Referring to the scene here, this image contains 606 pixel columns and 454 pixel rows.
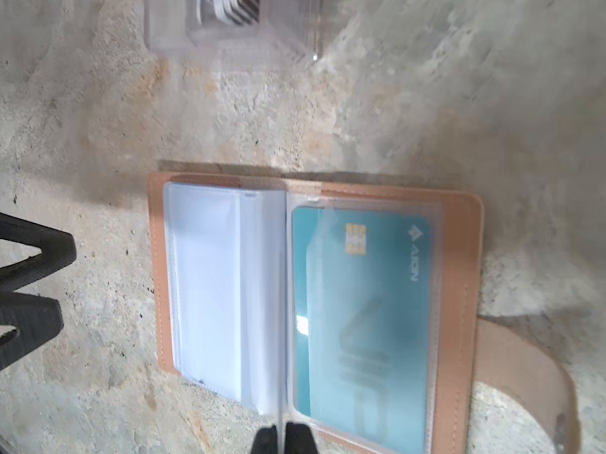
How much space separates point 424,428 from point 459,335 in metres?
0.038

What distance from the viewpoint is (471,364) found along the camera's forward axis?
0.490 feet

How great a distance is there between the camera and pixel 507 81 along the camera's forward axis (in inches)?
5.11

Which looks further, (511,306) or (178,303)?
(178,303)

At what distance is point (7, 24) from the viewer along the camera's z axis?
273mm

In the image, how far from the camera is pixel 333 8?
15.4cm

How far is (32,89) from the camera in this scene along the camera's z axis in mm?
270

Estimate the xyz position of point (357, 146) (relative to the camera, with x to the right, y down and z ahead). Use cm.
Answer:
(2.0, -2.9, 15.8)

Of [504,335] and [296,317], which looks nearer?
[504,335]

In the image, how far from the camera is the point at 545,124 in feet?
0.416

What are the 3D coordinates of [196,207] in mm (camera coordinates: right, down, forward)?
(-49, -8, 185)

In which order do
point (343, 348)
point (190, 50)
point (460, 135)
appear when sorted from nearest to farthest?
point (460, 135) → point (343, 348) → point (190, 50)

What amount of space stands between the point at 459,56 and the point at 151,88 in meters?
0.151

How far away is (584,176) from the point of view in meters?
0.124

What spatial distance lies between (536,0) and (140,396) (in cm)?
27.5

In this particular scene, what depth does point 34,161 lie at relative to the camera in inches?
11.11

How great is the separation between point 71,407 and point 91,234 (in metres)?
0.141

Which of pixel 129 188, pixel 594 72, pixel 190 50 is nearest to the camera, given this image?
pixel 594 72

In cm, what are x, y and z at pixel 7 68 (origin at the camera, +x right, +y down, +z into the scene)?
(-21.3, -10.7, 28.2)

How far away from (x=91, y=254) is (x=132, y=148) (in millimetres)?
82

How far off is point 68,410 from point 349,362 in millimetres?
262

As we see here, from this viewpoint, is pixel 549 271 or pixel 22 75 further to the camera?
pixel 22 75

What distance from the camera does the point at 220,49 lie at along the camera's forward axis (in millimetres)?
184
